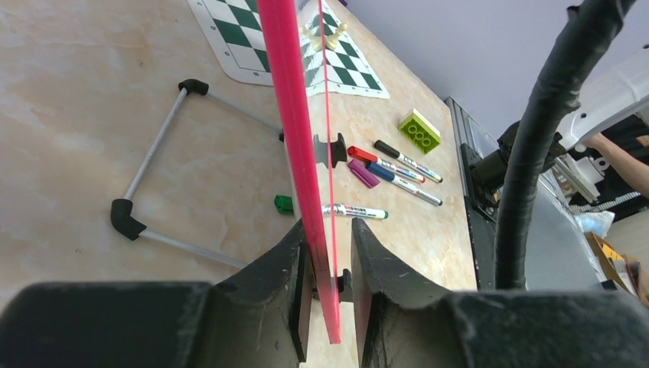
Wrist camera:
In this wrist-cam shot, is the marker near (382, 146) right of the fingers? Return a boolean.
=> True
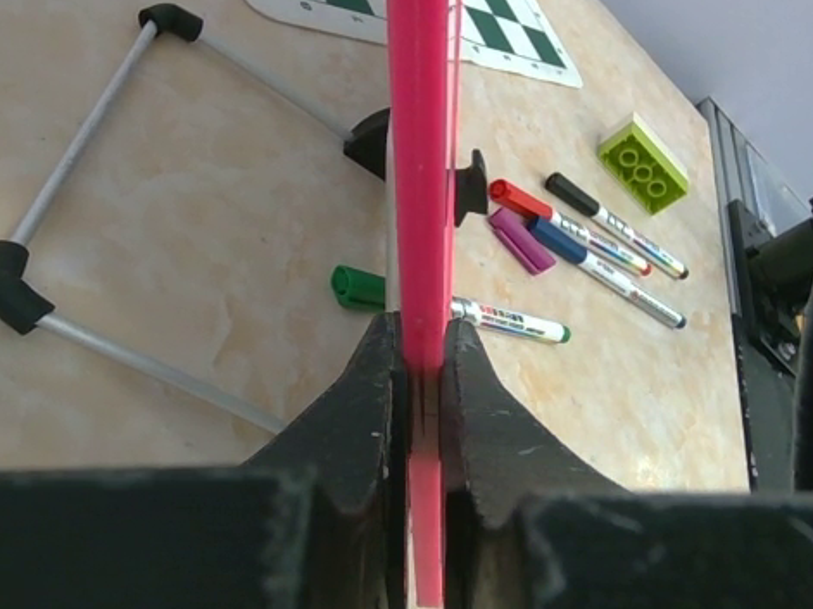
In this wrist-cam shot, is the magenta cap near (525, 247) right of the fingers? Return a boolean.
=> True
